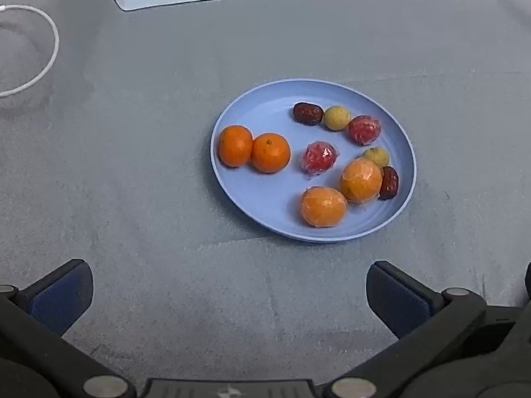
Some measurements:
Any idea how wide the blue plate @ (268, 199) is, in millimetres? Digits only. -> 196
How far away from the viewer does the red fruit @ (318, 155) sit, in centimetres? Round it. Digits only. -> 38
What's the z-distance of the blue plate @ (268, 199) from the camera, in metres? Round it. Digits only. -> 0.38
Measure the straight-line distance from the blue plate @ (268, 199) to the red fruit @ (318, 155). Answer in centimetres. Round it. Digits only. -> 6
